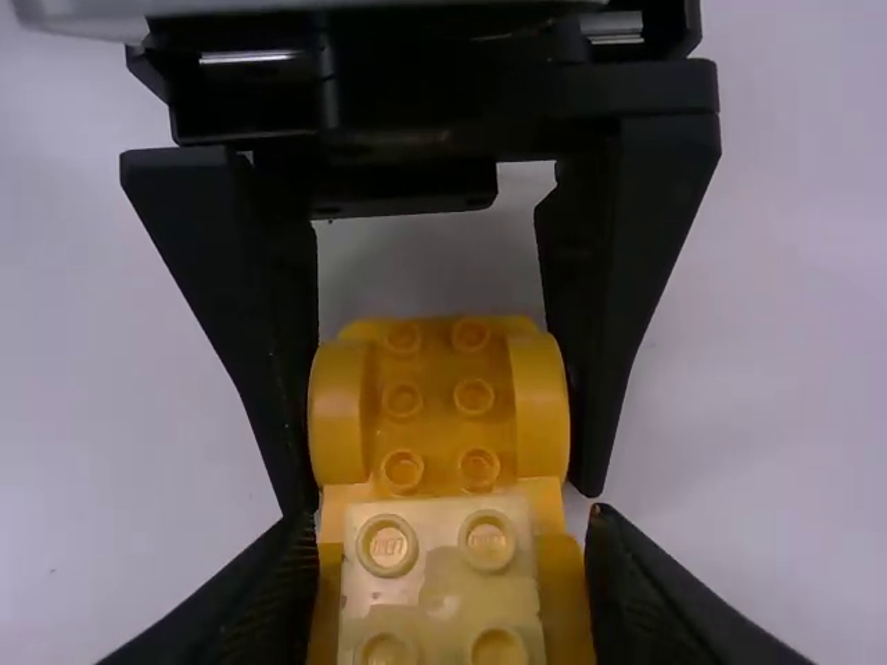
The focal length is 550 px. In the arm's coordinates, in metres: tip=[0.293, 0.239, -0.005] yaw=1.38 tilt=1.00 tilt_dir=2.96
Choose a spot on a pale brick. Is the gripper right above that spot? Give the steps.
Pale brick: at (440, 582)
Where the gripper would land: (449, 538)
Gap right in the picture: about -0.002 m
Gap up in the picture: about -0.007 m
Picture right, in the arm's axes = (cos(yaw), sin(yaw)) = (cos(1.38), sin(1.38)) = (0.190, 0.982)
Picture up, in the arm's axes = (-sin(yaw), cos(yaw)) = (-0.982, 0.190)
Move = gap right * picture right + gap up * picture up = -0.002 * (0.190, 0.982) + (-0.007) * (-0.982, 0.190) = (0.006, -0.003) m
Target = tip + move = (0.293, 0.239) + (0.006, -0.003) = (0.299, 0.236) m
Length of the move = sqrt(0.006^2 + (-0.003)^2) = 0.007 m
Lined up (within 0.02 m)? 0.007 < 0.02, so yes
